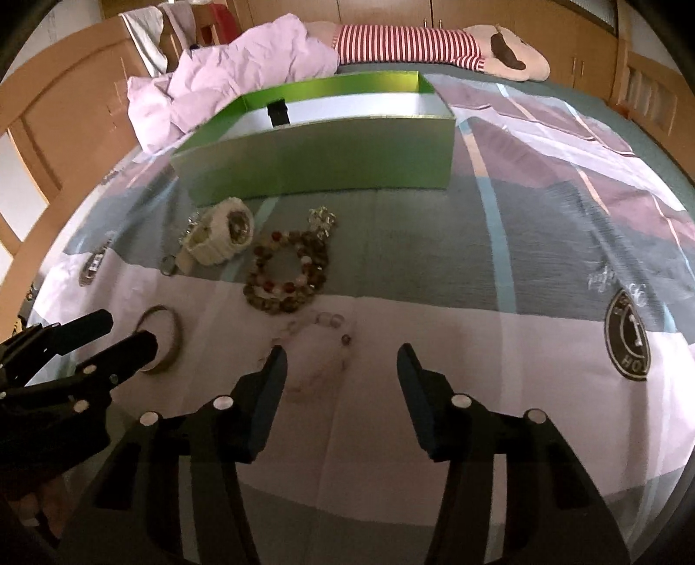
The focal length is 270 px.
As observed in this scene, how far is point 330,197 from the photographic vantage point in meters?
0.24

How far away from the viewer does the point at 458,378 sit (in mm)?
133

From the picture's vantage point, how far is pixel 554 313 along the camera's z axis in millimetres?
141

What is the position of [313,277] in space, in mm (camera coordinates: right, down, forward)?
(-21, -4, 182)

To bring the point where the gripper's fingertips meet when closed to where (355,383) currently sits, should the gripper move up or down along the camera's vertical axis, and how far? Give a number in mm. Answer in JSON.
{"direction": "down", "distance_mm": 19}

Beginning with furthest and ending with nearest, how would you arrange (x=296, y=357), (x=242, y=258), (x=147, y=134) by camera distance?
1. (x=147, y=134)
2. (x=242, y=258)
3. (x=296, y=357)

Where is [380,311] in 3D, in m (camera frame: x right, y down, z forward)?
(0.023, 0.018, 0.164)

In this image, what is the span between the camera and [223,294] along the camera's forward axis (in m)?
0.19

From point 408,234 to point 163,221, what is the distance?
27.4 centimetres

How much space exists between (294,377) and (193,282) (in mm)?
124

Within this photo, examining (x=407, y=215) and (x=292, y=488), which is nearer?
(x=292, y=488)

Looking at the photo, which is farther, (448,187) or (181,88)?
(181,88)

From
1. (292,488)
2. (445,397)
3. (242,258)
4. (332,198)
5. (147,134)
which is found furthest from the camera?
(147,134)

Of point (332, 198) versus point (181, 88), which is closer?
point (332, 198)

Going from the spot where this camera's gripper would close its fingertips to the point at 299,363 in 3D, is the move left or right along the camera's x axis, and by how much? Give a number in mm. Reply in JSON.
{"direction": "left", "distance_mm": 27}

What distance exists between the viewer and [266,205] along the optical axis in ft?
0.80

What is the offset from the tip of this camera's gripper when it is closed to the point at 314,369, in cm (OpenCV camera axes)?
(-1.8, 1.3, 1.9)

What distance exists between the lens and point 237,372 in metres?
0.15

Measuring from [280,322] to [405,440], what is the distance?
0.342 ft

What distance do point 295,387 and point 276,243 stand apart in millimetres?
114

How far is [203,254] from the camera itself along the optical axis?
7.67 inches

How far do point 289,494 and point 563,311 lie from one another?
207 millimetres

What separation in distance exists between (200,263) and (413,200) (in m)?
0.19

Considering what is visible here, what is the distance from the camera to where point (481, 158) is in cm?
25.0

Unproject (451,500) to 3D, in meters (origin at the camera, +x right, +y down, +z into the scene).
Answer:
(0.024, 0.049, 0.042)

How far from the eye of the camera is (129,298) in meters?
0.20

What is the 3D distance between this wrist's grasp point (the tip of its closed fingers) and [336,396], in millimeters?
27
